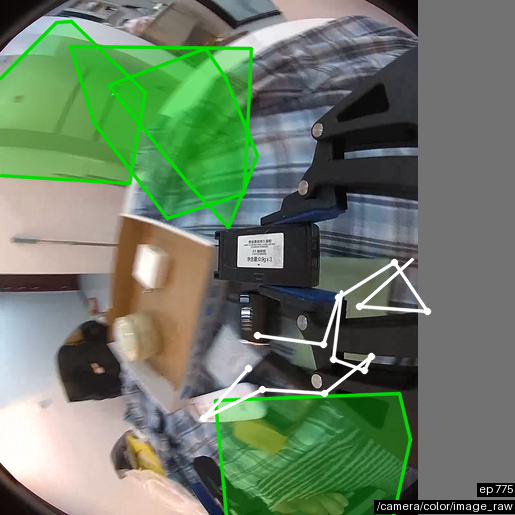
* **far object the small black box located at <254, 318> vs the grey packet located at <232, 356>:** The grey packet
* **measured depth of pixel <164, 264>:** 25.2cm
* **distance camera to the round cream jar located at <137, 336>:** 24.0cm
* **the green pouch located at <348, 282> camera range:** 12.1cm
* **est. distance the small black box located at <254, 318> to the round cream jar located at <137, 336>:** 17.6cm
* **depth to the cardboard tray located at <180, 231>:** 18.5cm
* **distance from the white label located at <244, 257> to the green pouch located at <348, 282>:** 8.1cm
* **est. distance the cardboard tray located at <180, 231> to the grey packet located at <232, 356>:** 12.9cm
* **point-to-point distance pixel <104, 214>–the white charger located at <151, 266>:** 145.4cm
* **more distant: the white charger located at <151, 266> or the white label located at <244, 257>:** The white charger
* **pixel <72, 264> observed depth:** 129.2cm
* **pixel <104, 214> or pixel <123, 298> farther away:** Pixel <104, 214>
